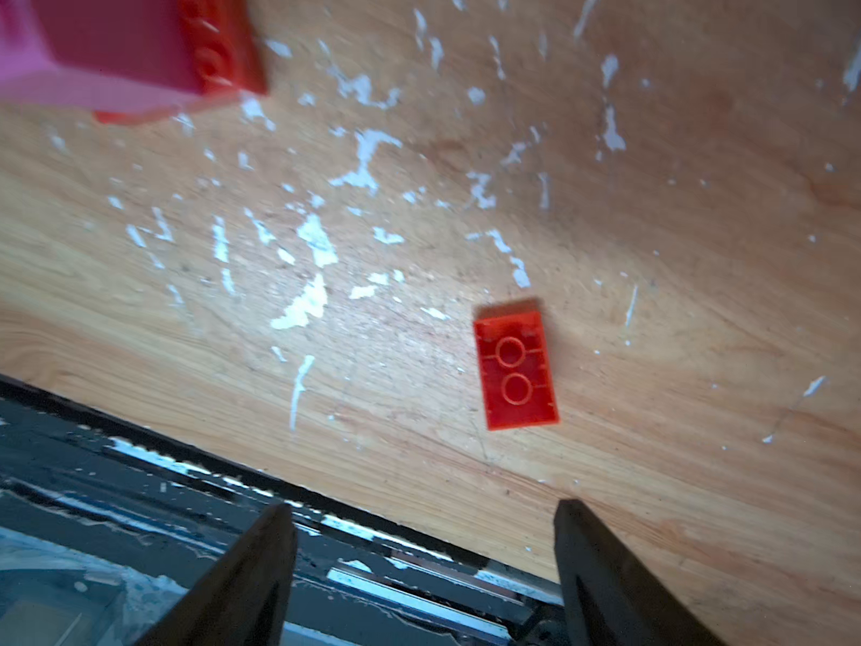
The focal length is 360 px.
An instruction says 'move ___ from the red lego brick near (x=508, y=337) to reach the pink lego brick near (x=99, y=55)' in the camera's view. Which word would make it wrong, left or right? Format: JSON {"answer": "right"}
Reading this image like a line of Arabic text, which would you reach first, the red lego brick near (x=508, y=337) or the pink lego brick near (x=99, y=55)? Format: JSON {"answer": "the red lego brick"}
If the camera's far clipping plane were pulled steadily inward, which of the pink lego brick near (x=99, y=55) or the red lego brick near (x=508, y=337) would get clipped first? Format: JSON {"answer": "the red lego brick"}
